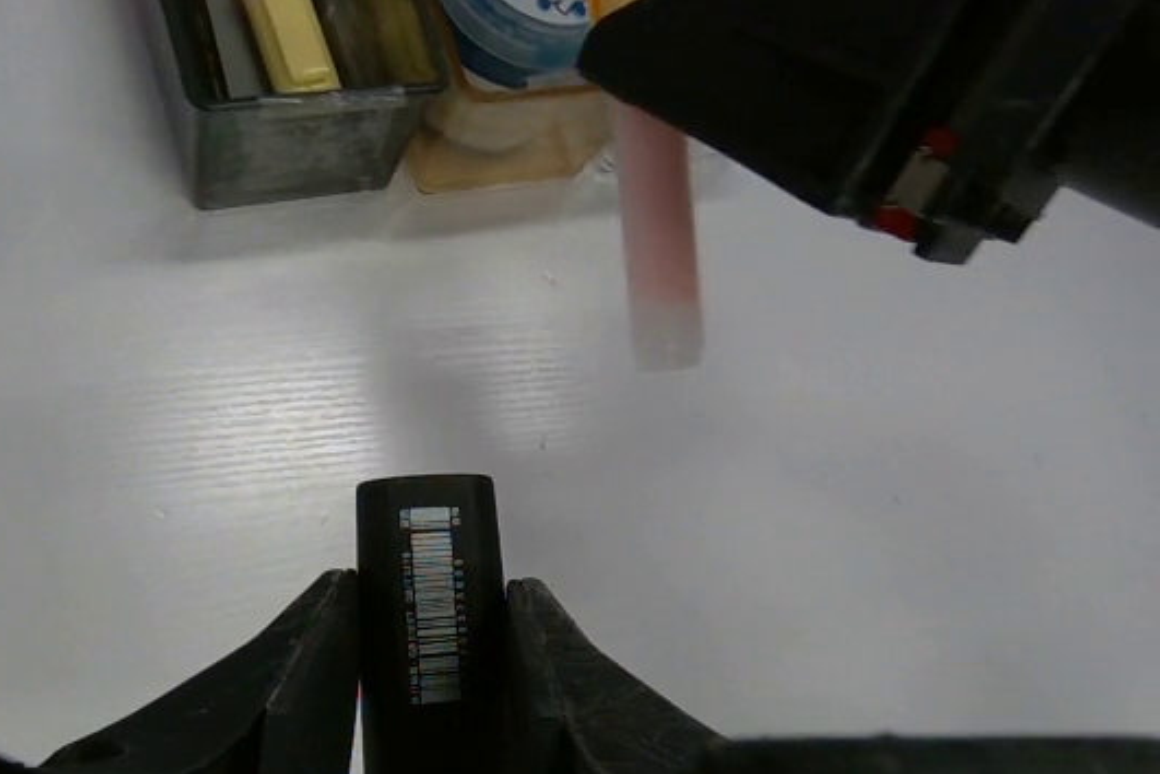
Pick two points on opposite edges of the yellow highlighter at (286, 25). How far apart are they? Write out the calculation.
Real size ≈ 2.3 cm
Opposite edges: (256, 36), (316, 15)
Size in pixels = sqrt((316 - 256)^2 + (36 - 15)^2) = 64 px
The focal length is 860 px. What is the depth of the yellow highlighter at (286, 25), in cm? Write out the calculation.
Distance from the camera = focal length * real size / size in pixels = 860 * 2.3 / 64 = 30.9 cm
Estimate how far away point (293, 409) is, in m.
0.294
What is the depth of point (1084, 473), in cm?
41.7
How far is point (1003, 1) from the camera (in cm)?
14.7
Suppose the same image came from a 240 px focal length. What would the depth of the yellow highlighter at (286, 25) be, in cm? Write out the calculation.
Distance from the camera = focal length * real size / size in pixels = 240 * 2.3 / 64 = 8.6 cm
